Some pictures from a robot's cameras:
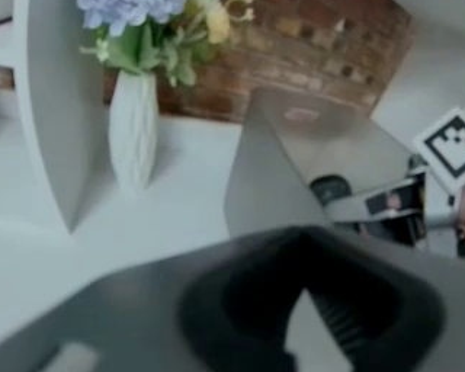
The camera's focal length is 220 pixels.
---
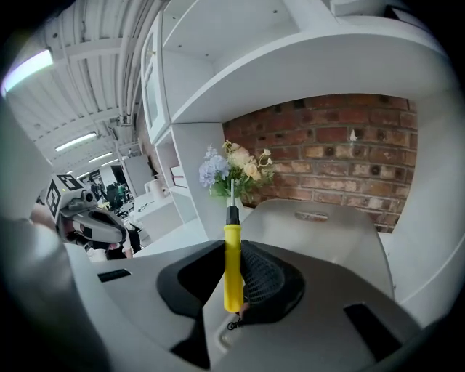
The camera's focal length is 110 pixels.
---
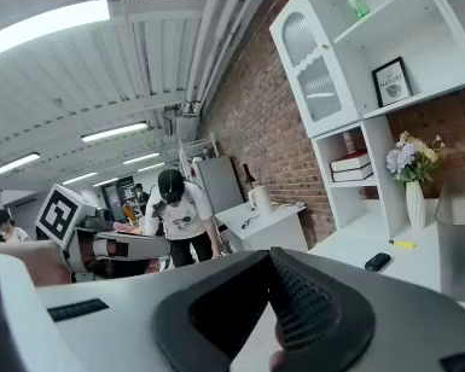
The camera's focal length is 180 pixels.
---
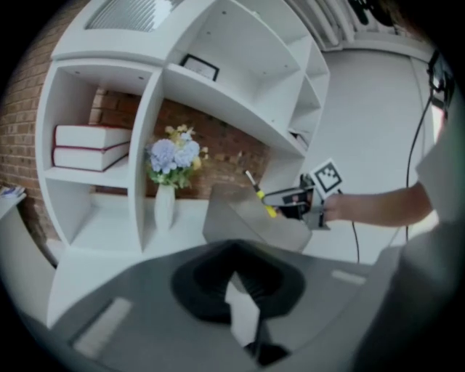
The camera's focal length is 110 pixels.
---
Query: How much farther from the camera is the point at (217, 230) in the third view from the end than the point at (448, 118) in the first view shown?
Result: 0.353 m
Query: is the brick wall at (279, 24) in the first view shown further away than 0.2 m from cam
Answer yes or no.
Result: Yes
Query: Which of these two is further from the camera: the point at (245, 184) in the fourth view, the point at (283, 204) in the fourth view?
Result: The point at (245, 184) in the fourth view
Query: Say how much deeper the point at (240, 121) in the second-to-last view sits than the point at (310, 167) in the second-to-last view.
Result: 0.884 m
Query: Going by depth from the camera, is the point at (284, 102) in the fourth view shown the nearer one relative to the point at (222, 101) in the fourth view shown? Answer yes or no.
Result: No
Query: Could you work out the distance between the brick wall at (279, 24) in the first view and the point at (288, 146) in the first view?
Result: 0.281 m
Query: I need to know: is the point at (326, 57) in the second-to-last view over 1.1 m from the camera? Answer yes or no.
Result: No
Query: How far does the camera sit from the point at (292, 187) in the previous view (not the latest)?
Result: 1.635 m
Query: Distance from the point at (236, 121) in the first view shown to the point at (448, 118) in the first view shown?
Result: 0.492 m
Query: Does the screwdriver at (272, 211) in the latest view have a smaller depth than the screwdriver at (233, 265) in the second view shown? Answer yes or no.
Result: No
